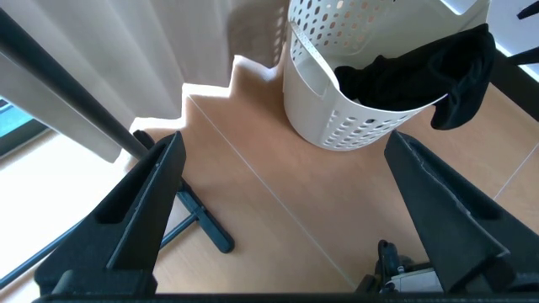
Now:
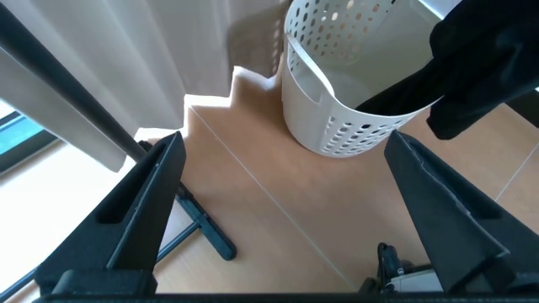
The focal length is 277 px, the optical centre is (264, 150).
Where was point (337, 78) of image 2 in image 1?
[341, 69]
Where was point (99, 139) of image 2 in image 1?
[94, 129]
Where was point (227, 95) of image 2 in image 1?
[227, 85]
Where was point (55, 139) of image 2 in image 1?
[48, 127]
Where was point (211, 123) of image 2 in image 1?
[210, 113]
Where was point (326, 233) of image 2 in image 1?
[325, 227]
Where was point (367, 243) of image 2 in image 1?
[366, 237]
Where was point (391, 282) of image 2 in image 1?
[391, 280]
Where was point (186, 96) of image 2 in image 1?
[184, 85]
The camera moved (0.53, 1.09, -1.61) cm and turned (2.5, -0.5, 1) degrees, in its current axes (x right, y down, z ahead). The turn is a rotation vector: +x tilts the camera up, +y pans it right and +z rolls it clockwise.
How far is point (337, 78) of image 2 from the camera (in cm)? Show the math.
In image 1: (341, 69)
Lens distortion: small
Corrected for the turn = (341, 69) rotated by (-2.5, 0.5, -1) degrees = (341, 80)
Disparity in x = 341 - 337 = 4 px, too small to triangulate
Estimated depth ≈ 91.8 cm
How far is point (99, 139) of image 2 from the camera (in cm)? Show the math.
In image 1: (94, 129)
Lens distortion: small
Corrected for the turn = (94, 129) rotated by (-2.5, 0.5, -1) degrees = (97, 144)
Disparity in y = 144 - 139 = 5 px, too small to triangulate
Estimated depth ≈ 63.0 cm
